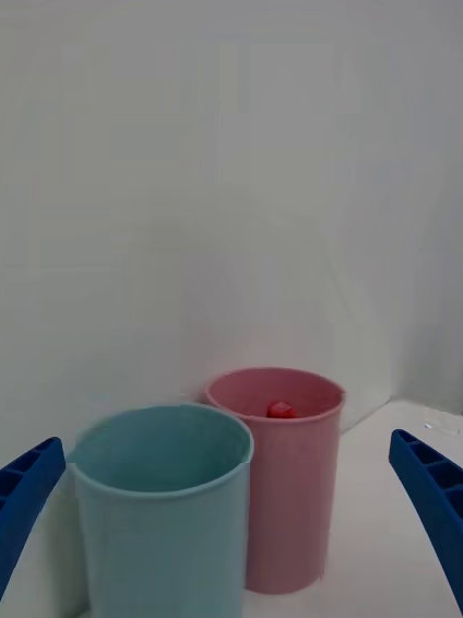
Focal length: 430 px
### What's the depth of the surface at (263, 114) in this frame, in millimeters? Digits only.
536

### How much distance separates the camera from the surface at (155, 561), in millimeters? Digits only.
325

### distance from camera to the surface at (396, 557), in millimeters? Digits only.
532

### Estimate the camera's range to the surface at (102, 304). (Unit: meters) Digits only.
0.421

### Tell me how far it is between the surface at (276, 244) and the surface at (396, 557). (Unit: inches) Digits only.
17.3

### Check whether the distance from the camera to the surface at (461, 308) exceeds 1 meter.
Yes

